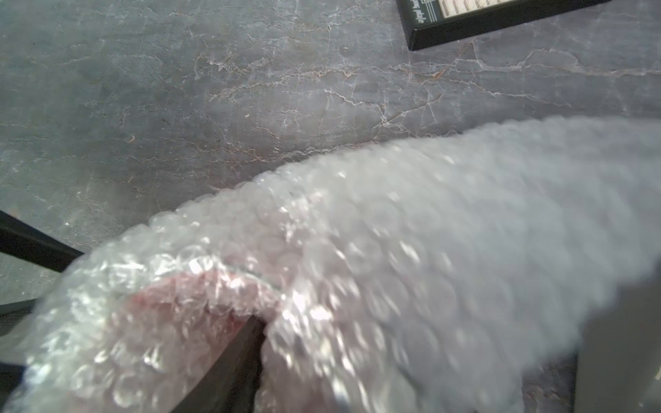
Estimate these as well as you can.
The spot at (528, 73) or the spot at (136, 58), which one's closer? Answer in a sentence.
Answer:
When the spot at (136, 58) and the spot at (528, 73) are compared by distance to the camera, the closer is the spot at (528, 73).
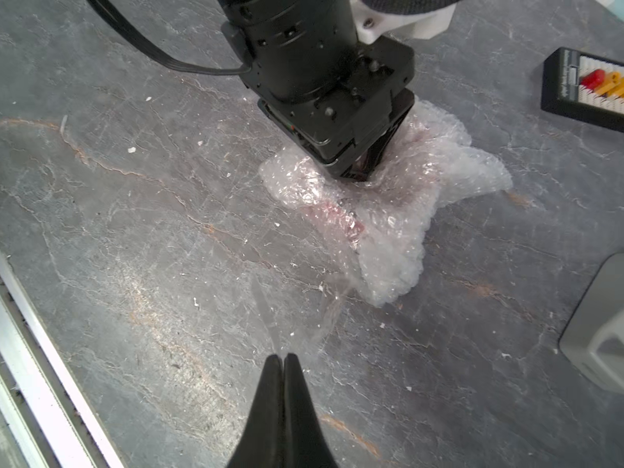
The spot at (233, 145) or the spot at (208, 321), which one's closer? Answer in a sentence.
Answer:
When the spot at (208, 321) and the spot at (233, 145) are compared by distance to the camera, the closer is the spot at (208, 321).
